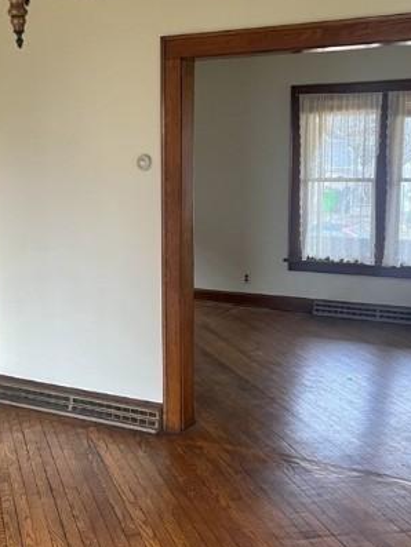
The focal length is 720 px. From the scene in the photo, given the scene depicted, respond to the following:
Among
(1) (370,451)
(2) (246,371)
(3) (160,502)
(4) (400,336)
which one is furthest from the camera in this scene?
(4) (400,336)

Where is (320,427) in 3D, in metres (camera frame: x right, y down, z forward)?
(0.68, 0.92, 4.34)

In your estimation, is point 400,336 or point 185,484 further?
point 400,336

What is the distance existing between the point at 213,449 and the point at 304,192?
3990 millimetres

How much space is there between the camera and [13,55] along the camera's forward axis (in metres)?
4.42

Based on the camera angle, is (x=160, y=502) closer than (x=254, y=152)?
Yes

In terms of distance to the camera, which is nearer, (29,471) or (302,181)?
(29,471)

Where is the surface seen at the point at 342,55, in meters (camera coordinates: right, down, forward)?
(1.31, -2.09, 7.05)

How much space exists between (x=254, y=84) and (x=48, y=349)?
13.5 ft

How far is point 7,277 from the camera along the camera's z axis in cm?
469

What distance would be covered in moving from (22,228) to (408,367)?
3.08 meters

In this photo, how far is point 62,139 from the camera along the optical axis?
434 centimetres

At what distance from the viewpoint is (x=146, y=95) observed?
4.05 metres

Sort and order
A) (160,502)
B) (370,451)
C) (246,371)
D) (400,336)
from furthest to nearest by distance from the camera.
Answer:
1. (400,336)
2. (246,371)
3. (370,451)
4. (160,502)

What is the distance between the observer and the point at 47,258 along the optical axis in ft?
14.9

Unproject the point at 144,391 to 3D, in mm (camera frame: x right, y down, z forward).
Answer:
(-369, 709, 4311)

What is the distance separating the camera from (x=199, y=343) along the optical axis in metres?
6.25

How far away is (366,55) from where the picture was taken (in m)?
6.95

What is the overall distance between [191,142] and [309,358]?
95.4 inches

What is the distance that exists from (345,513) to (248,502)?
1.43 feet

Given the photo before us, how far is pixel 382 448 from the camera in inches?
158

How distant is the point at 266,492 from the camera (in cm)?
349

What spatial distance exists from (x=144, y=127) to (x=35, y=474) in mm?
1968
